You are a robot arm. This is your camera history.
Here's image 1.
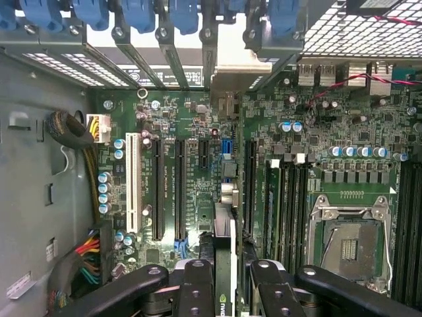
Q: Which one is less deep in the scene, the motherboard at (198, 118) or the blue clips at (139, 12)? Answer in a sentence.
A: Measured from the camera, the closer of the motherboard at (198, 118) and the blue clips at (139, 12) is the blue clips.
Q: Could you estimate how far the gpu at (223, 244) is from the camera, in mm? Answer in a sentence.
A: Judging by eye, the gpu at (223, 244) is 130 mm from the camera.
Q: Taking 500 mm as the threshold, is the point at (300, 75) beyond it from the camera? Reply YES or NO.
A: NO.
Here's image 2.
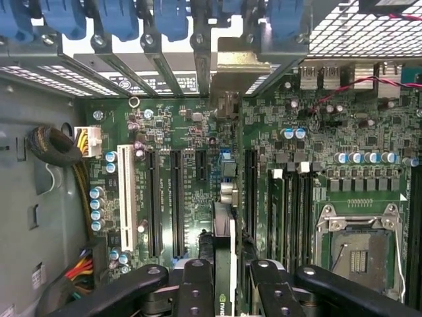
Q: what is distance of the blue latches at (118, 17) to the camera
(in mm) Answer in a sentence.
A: Measured from the camera, the blue latches at (118, 17) are 91 mm away.
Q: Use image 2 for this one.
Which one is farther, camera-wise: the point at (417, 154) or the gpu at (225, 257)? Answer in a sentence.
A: Measured from the camera, the farther of the point at (417, 154) and the gpu at (225, 257) is the point at (417, 154).
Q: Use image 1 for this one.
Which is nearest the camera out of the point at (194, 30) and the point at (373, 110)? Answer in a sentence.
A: Looking at the point at (194, 30) and the point at (373, 110), the camera sits closer to the point at (194, 30).
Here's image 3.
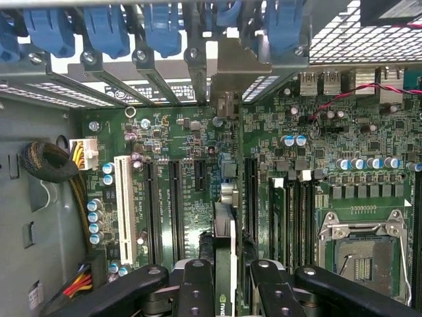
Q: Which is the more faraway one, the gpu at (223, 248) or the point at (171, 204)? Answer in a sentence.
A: Between the gpu at (223, 248) and the point at (171, 204), the more distant from the lens is the point at (171, 204).
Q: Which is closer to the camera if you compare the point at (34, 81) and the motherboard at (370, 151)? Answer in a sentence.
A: Out of the point at (34, 81) and the motherboard at (370, 151), closest to the camera is the point at (34, 81).
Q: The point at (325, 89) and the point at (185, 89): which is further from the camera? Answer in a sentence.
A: Given the point at (325, 89) and the point at (185, 89), the farther one from the lens is the point at (325, 89).
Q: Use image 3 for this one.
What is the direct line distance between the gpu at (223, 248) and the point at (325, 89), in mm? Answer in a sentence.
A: The actual distance between the gpu at (223, 248) and the point at (325, 89) is close to 139 mm.
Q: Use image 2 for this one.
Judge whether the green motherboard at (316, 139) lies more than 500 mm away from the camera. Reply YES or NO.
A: NO.
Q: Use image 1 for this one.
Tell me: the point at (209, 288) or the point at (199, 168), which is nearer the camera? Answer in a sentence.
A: Comparing how far the point at (209, 288) and the point at (199, 168) are from the camera, the nearer is the point at (209, 288).
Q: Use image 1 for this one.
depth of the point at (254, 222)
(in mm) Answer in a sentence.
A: The image puts the point at (254, 222) at a depth of 236 mm.
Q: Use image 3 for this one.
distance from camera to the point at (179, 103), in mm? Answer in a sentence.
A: The z-distance from the camera to the point at (179, 103) is 202 mm.
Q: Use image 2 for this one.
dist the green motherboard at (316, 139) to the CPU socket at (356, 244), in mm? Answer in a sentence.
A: The Euclidean distance from the green motherboard at (316, 139) to the CPU socket at (356, 244) measures 98 mm.
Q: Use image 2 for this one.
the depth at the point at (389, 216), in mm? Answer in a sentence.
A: The point at (389, 216) appears at a camera distance of 219 mm.
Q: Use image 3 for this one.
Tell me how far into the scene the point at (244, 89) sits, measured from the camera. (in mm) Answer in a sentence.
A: Judging by eye, the point at (244, 89) is 137 mm from the camera.
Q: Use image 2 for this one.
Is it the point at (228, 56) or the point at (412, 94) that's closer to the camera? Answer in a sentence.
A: Comparing the point at (228, 56) and the point at (412, 94), the smaller distance from the camera belongs to the point at (228, 56).
